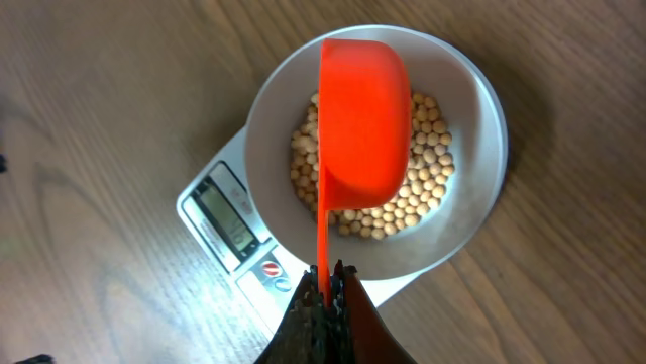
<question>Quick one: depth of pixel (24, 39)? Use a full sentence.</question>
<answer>The z-distance from the camera to pixel (24, 39) is 31.0cm.</answer>
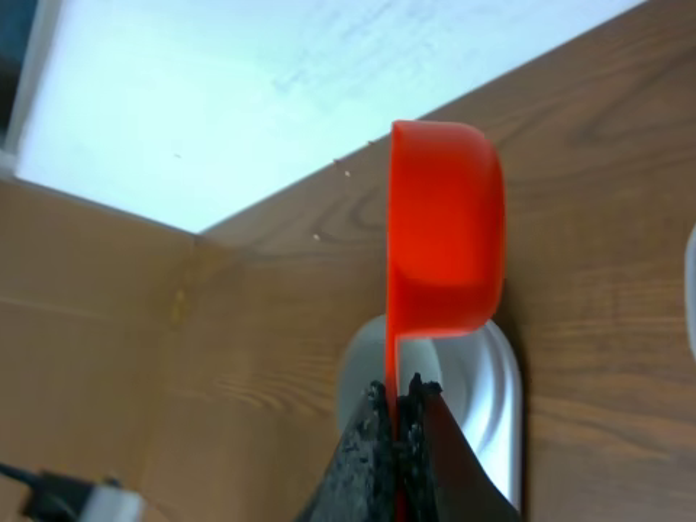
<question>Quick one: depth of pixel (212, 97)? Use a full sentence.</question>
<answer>The z-distance from the camera to pixel (212, 97) is 58.6cm.</answer>
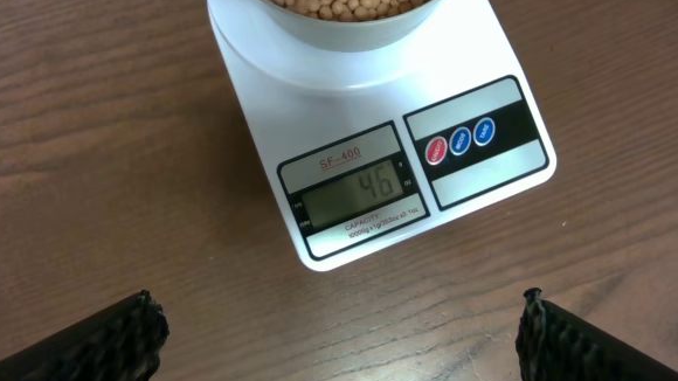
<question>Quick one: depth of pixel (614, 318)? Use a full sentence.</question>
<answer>The z-distance from the camera to pixel (614, 318) is 21.2cm.</answer>
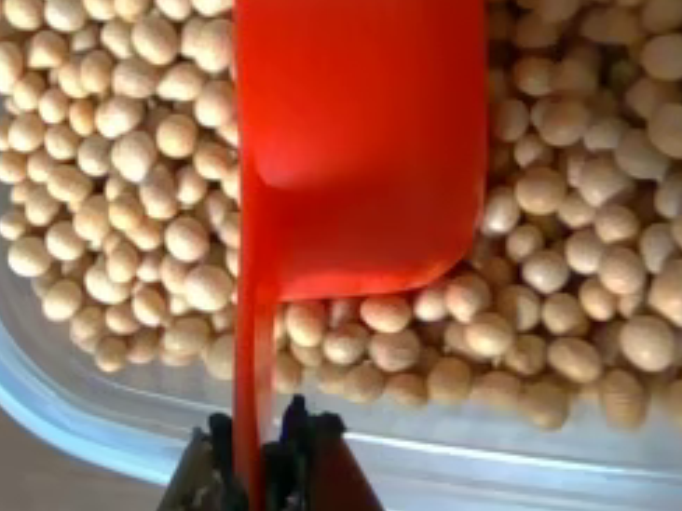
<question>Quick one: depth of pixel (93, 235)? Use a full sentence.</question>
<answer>The z-distance from the camera to pixel (93, 235) is 15.0cm.</answer>
